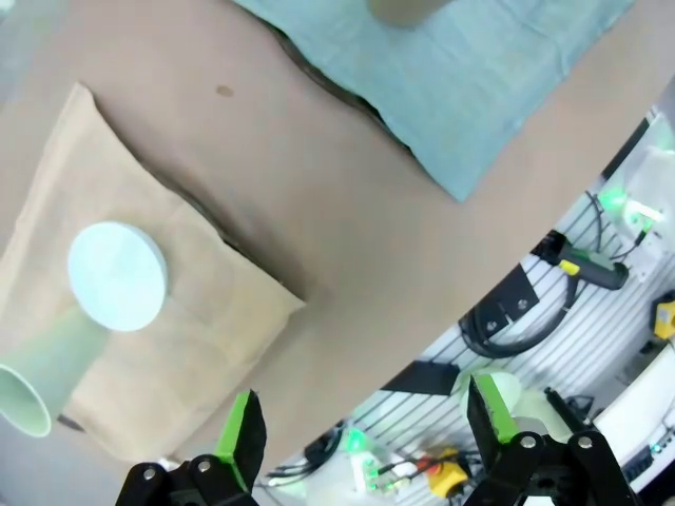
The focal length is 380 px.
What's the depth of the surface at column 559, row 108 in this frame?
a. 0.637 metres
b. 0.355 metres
b.
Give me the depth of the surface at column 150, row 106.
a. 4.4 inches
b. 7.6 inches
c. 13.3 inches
c.
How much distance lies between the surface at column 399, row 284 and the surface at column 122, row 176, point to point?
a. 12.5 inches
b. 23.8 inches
a.
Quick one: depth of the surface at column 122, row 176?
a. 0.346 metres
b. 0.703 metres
a.
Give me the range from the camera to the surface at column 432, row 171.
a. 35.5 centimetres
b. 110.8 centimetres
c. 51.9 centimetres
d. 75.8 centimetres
a.
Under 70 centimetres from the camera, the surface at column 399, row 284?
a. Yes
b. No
a.
